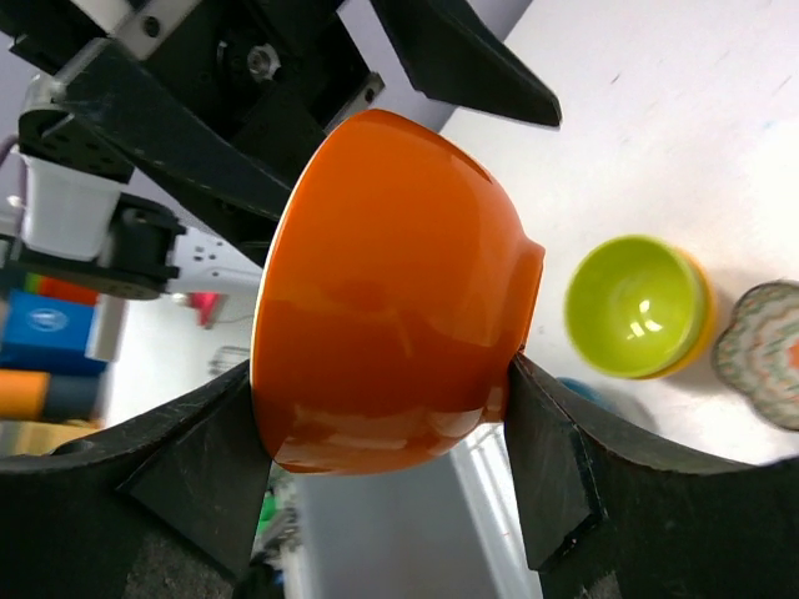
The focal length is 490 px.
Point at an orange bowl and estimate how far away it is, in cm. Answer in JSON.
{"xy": [403, 267], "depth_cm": 11.2}
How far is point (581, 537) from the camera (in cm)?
7.6
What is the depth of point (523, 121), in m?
0.185
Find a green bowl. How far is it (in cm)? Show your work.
Pixel: (637, 300)
Edges: (603, 372), (667, 245)
Size in the image = √((667 − 603)² + (372 − 245)²) = 142 px
Actual size ≈ 10.8 cm
Distance from the camera = focal length × actual size / size in the image = 490 × 10.8 / 142 = 37.3 cm
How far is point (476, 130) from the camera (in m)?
0.701
